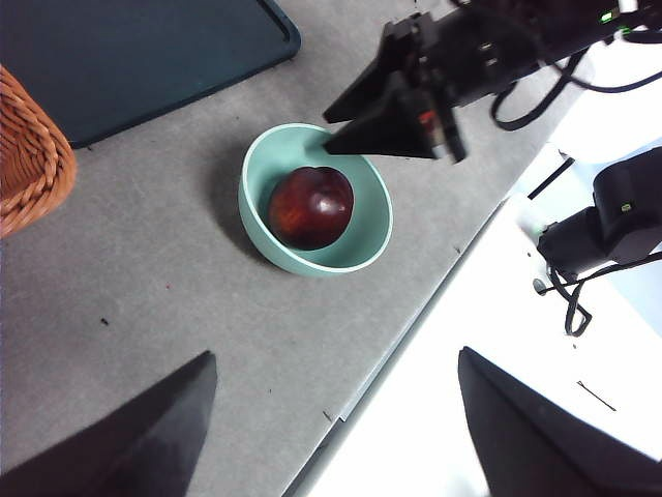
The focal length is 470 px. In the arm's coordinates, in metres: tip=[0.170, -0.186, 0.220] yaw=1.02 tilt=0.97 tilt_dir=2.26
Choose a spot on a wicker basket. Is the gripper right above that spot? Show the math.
Wicker basket: pixel (37, 161)
Going straight down, the gripper lands at: (194, 457)
Offset right in the picture ~ -0.115 m
Offset up in the picture ~ 0.129 m
Picture right, in the arm's axes = (cos(yaw), sin(yaw)) = (cos(1.02), sin(1.02)) = (0.523, 0.852)
Picture up, in the arm's axes = (-sin(yaw), cos(yaw)) = (-0.852, 0.523)
Move = offset right * picture right + offset up * picture up = -0.115 * (0.523, 0.852) + 0.129 * (-0.852, 0.523) = (-0.170, -0.031) m
New position = tip + move = (0.170, -0.186) + (-0.170, -0.031) = (0.000, -0.217) m
Distance to move = sqrt((-0.170)**2 + (-0.031)**2) = 0.173 m
Lined up (within 0.02 m)? 0.173 >= 0.02, so no
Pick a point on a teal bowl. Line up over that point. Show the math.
Teal bowl: pixel (288, 147)
Going straight down, the gripper lands at: (194, 457)
Offset right in the picture ~ 0.030 m
Offset up in the picture ~ 0.220 m
Picture right, in the arm's axes = (cos(yaw), sin(yaw)) = (cos(1.02), sin(1.02)) = (0.523, 0.852)
Picture up, in the arm's axes = (-sin(yaw), cos(yaw)) = (-0.852, 0.523)
Move = offset right * picture right + offset up * picture up = 0.030 * (0.523, 0.852) + 0.220 * (-0.852, 0.523) = (-0.172, 0.141) m
New position = tip + move = (0.170, -0.186) + (-0.172, 0.141) = (-0.002, -0.045) m
Distance to move = sqrt((-0.172)**2 + 0.141**2) = 0.222 m
Lined up already (within 0.02 m)? 0.222 >= 0.02, so no
